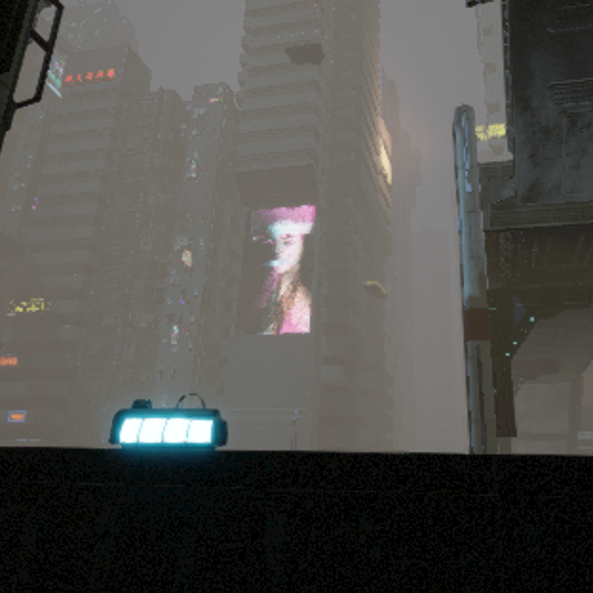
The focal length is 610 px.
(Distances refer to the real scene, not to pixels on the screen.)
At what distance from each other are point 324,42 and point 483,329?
61245 mm

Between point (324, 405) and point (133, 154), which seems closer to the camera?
point (324, 405)

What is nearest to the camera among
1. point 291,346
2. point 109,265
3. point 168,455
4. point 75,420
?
point 168,455

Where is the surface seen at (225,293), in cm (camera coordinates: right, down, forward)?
(-795, -58, 7072)

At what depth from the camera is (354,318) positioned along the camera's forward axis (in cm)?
6758

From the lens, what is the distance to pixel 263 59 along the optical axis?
233 feet

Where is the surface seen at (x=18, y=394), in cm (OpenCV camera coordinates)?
(-2986, 1019, 7000)

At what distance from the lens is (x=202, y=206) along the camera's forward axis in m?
73.2

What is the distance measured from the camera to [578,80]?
12.5 meters

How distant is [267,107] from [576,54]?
59.9m

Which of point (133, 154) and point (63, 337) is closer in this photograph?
point (63, 337)

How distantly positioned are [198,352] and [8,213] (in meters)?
33.2

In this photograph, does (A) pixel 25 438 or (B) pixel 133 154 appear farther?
(B) pixel 133 154

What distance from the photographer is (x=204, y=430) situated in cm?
678

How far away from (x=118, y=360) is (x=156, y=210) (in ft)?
60.6

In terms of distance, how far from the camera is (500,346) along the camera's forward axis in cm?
2043

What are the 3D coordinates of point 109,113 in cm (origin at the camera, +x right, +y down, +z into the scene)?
(-2402, -2389, 7842)

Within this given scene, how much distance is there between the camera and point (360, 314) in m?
72.1

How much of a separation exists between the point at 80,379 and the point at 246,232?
78.1 ft

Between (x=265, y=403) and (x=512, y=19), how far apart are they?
53.6 metres

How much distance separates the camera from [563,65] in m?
12.4

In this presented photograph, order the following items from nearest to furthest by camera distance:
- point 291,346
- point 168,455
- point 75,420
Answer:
point 168,455, point 291,346, point 75,420

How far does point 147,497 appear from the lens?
6.66m
